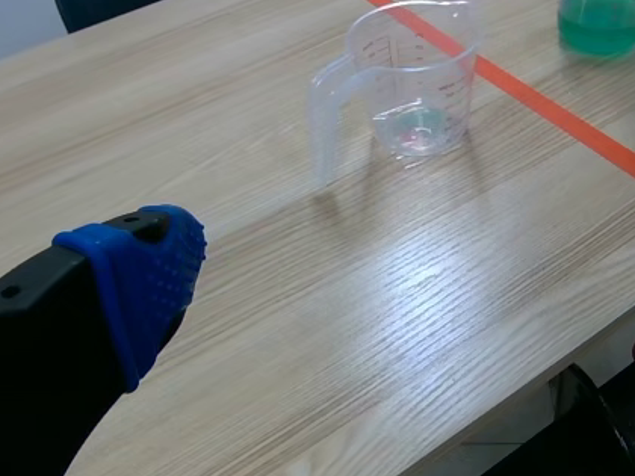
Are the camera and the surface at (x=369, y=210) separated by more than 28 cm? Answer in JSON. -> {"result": true}
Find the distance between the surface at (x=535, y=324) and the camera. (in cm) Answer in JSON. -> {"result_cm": 32.6}
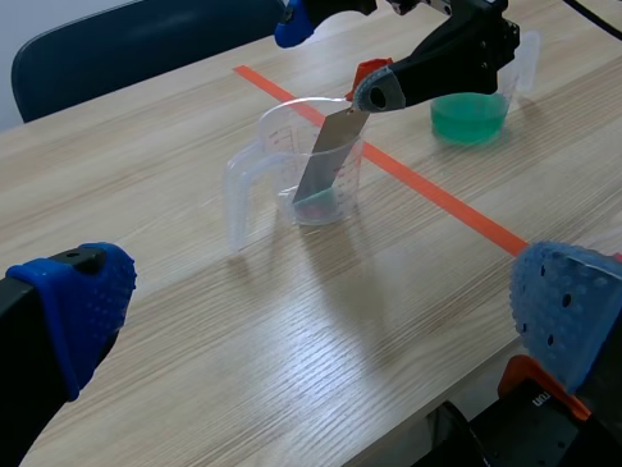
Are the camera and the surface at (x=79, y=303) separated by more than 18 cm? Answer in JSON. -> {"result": false}
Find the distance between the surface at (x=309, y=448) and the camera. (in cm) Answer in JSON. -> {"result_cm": 30.1}
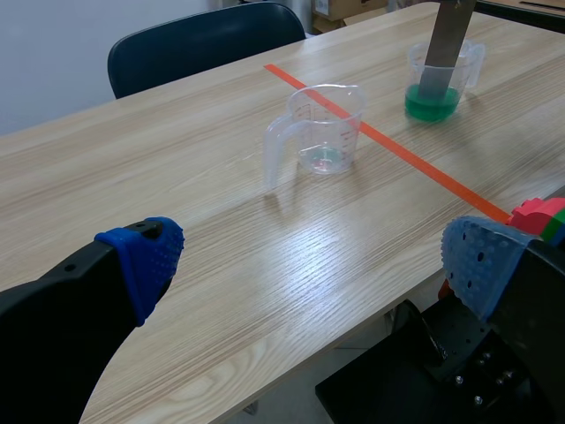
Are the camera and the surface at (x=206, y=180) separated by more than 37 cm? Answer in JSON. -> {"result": true}
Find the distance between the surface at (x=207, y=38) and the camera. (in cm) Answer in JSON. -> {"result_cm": 72.2}
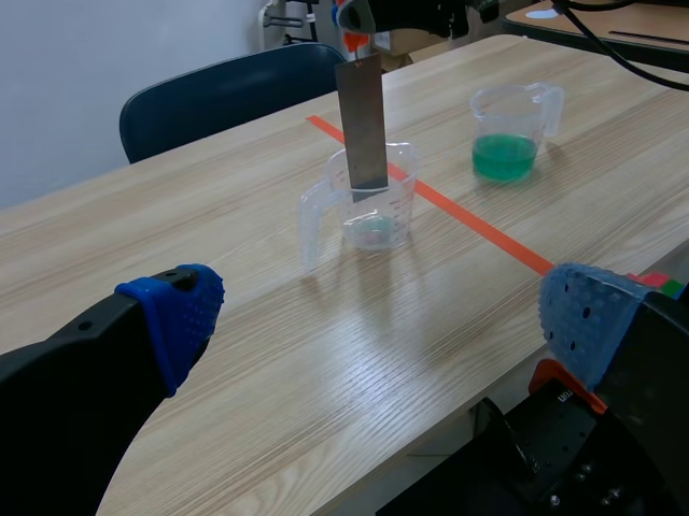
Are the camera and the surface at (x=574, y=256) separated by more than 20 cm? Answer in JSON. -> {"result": true}
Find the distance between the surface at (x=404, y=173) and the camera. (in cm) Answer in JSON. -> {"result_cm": 43.2}
